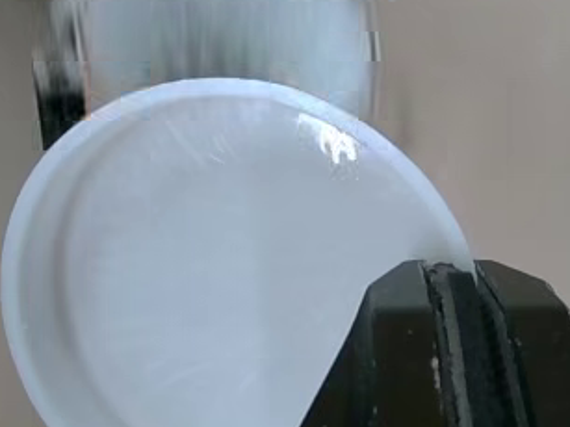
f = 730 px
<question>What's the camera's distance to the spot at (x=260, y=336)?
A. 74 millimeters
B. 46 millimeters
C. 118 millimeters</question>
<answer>C.</answer>
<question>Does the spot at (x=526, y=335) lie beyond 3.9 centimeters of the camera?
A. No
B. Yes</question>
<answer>B.</answer>
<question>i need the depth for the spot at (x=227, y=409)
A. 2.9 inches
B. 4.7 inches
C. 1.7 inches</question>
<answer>B.</answer>
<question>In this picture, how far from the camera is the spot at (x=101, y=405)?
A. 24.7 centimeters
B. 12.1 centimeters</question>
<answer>B.</answer>
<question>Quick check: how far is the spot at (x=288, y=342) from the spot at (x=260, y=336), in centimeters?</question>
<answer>0.5 centimeters</answer>
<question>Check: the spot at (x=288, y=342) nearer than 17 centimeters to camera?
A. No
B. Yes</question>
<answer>B.</answer>
